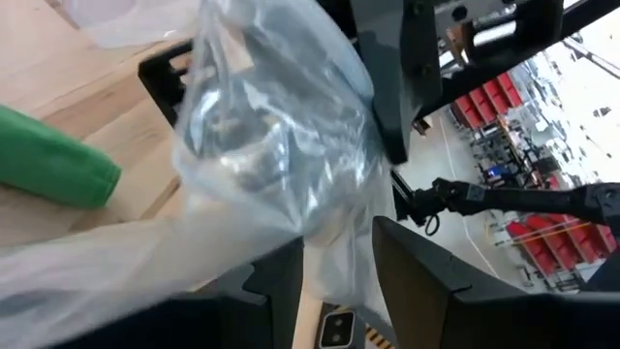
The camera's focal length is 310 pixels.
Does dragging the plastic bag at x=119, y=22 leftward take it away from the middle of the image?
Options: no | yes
yes
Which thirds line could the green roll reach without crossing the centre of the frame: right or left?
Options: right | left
left
